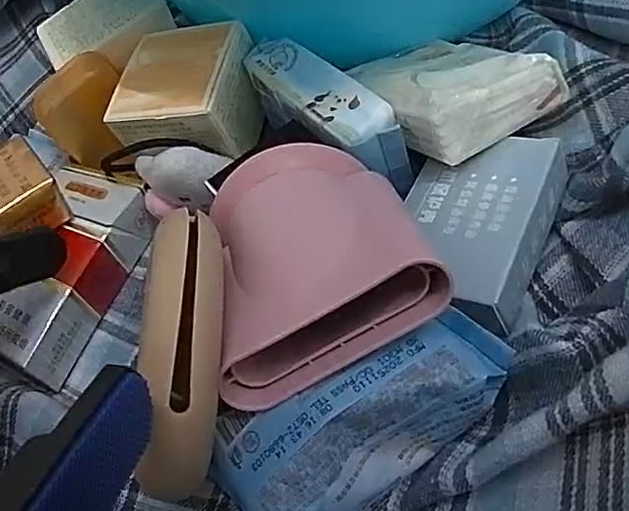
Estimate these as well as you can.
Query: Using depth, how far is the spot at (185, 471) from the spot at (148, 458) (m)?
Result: Around 0.009 metres
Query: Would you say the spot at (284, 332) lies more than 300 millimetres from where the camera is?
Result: No
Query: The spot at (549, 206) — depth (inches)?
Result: Around 7.0 inches
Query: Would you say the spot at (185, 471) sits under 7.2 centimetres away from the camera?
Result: No
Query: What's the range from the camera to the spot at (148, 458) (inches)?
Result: Around 5.2 inches
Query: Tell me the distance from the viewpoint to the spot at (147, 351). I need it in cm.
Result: Around 13.1 centimetres
